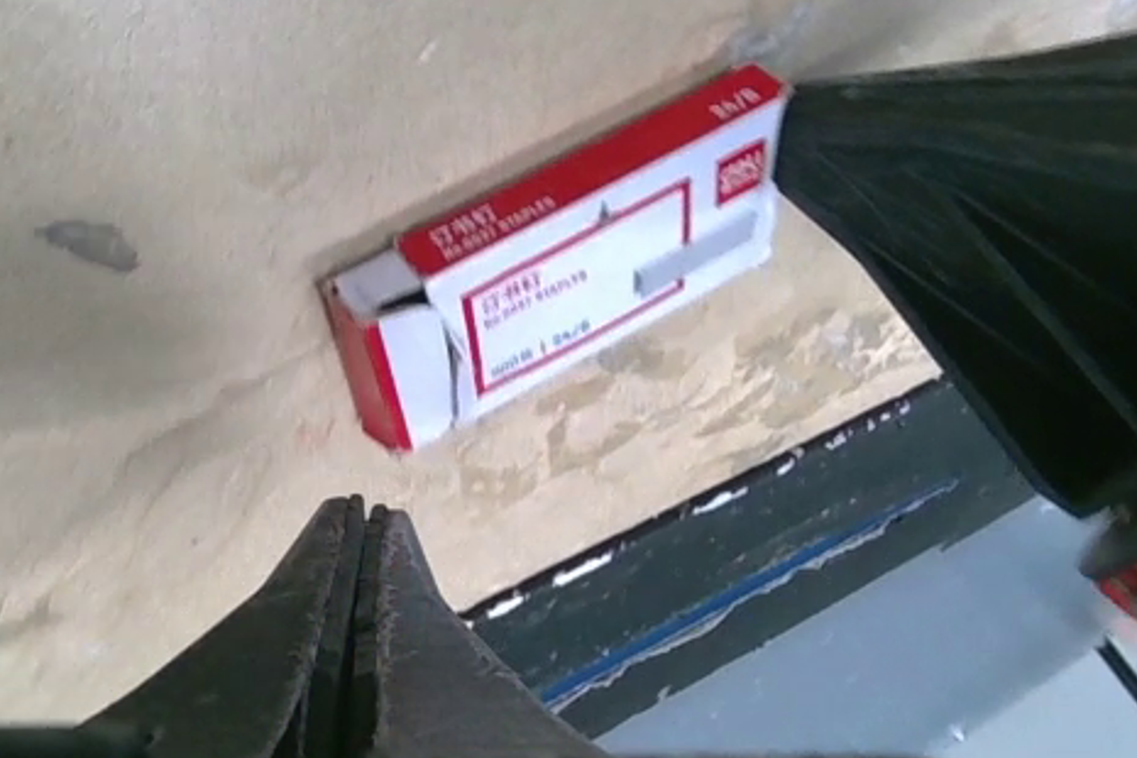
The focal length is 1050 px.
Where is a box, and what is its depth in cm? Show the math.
Pixel: (610, 235)
Edges: (346, 372), (775, 158)
Apparent span = √((775 − 346)² + (372 − 158)²) = 479 px
Physical span ≈ 8.0 cm
Depth = focal length × physical span / apparent span = 1050 × 8.0 / 479 = 17.5 cm
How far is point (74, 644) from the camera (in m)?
0.186
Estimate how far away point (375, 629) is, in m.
0.095
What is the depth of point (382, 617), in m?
0.098
